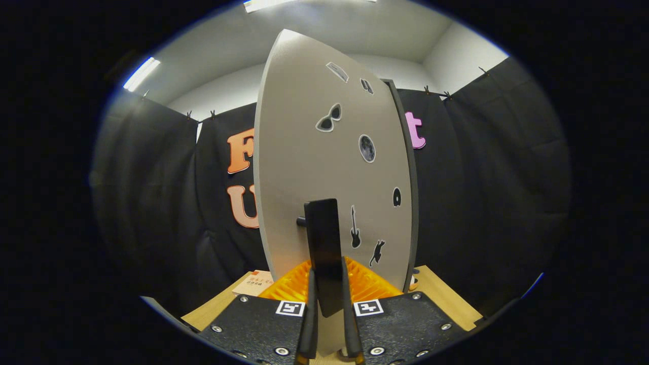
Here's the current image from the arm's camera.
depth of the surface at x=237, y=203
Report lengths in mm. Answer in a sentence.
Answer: In camera coordinates, the surface at x=237, y=203 has a depth of 881 millimeters.
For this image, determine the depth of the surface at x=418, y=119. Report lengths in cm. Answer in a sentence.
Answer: The distance between the lens and the surface at x=418, y=119 is 86 centimeters.
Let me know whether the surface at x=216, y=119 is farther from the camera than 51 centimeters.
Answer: yes
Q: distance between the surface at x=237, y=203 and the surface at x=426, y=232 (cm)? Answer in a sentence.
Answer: The Euclidean distance from the surface at x=237, y=203 to the surface at x=426, y=232 measures 115 centimeters.
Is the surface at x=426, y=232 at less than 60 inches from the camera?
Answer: yes
